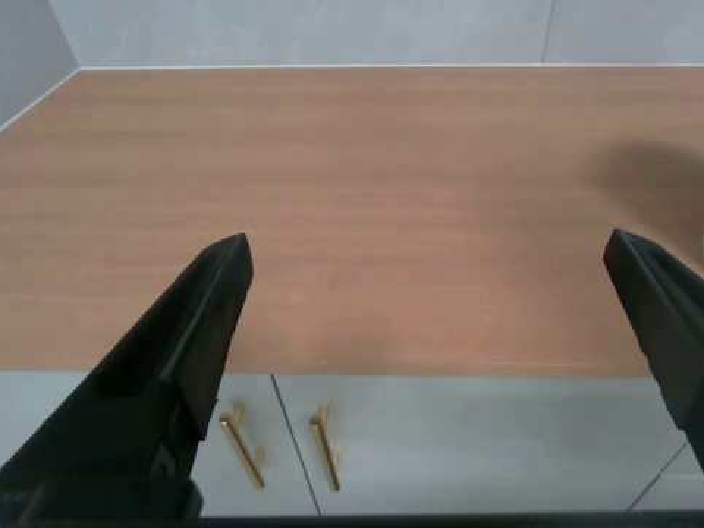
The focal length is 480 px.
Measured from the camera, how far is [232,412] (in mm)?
406

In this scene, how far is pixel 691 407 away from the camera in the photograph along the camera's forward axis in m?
0.087

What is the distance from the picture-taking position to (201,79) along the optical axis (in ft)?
2.540

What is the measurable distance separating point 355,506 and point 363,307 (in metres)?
0.327

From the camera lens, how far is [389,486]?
0.531m

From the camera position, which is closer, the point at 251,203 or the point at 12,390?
the point at 12,390

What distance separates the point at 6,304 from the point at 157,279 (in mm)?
125

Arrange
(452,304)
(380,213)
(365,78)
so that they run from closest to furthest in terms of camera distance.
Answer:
(452,304) → (380,213) → (365,78)

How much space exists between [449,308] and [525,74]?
0.526 m

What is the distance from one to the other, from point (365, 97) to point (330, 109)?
0.200 ft

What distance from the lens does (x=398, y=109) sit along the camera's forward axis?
25.99 inches

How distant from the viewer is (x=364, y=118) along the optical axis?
642 mm

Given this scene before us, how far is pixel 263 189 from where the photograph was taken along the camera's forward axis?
528 millimetres

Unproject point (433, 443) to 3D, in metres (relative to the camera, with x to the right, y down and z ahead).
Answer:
(0.077, 0.169, 0.438)

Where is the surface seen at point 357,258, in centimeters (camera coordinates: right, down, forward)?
(0.6, -0.5, 43.6)

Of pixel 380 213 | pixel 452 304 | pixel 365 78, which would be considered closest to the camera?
pixel 452 304

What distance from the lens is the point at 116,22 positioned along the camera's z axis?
77.5 centimetres

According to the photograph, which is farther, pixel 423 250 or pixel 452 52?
pixel 452 52

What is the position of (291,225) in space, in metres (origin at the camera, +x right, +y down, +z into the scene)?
(-0.059, -0.039, 0.479)

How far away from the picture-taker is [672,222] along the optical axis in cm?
44.3

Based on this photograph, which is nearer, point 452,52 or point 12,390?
point 12,390

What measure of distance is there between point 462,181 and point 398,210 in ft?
0.298

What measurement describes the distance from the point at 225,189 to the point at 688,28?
74.2cm
